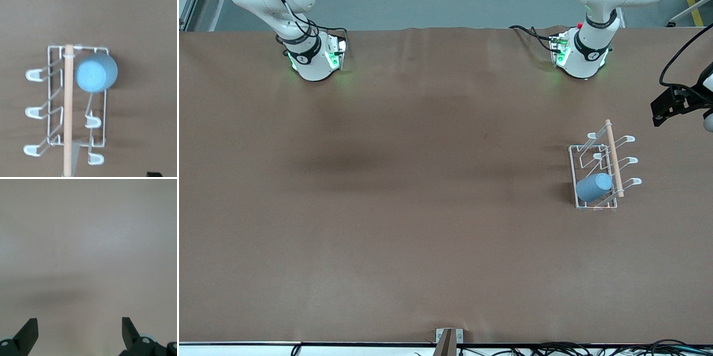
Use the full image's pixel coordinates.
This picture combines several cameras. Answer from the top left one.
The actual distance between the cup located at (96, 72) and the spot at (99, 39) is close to 6.7 inches.
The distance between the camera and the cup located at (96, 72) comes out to 18.5 inches.
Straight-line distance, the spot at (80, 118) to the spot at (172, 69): 9.3 inches.
